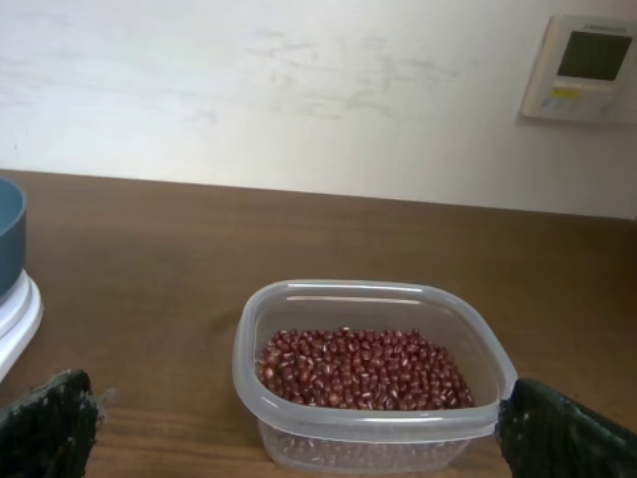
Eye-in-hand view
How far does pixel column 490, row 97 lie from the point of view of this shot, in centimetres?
about 58.2 cm

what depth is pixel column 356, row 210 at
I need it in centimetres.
about 59.8 cm

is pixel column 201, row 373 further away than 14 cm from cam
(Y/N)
Y

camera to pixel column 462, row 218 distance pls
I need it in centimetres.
about 61.8 cm

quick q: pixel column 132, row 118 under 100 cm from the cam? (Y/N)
Y

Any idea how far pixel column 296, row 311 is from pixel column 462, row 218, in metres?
about 0.393 m

